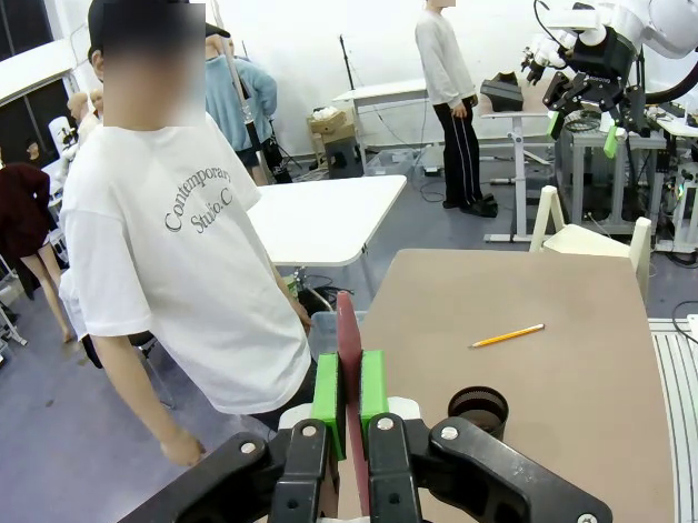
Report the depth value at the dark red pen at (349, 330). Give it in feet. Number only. 0.5
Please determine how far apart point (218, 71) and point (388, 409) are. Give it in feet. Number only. 8.7
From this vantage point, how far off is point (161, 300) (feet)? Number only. 1.9
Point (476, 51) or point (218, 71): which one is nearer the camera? point (218, 71)
